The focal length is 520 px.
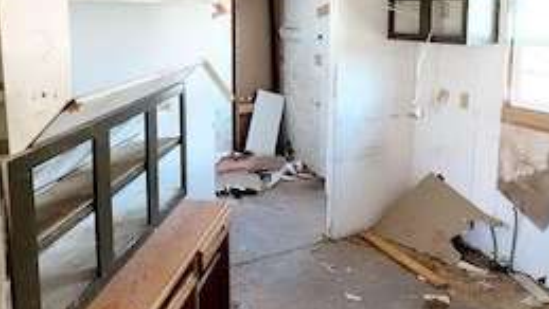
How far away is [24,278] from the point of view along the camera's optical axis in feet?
4.49

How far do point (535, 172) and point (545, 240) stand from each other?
1.43 ft

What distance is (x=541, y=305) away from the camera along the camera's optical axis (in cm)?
318

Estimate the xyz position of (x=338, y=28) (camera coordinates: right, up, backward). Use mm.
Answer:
(467, 928, -3645)

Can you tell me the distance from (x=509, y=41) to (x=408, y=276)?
5.56 feet

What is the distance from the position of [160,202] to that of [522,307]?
88.1 inches

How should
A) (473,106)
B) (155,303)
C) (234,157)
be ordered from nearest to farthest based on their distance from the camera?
(155,303) < (473,106) < (234,157)

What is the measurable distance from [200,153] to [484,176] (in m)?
1.99

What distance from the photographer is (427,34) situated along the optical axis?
3.47m

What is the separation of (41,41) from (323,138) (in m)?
3.71

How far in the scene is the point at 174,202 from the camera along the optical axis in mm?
2597

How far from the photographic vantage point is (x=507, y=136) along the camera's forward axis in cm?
342

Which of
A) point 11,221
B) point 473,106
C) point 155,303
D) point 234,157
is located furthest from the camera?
point 234,157

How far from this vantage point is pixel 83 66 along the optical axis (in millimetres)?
2855

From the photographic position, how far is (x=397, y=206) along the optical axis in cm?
413

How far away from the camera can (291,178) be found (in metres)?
5.40

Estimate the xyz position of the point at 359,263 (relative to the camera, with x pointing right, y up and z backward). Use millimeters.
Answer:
(594, -725, -3667)

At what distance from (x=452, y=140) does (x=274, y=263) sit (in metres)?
1.58

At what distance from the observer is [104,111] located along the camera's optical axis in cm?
168

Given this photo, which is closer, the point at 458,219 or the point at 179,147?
the point at 179,147

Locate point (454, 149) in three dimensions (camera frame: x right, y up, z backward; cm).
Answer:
(136, 6, -384)

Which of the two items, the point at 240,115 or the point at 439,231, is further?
the point at 240,115
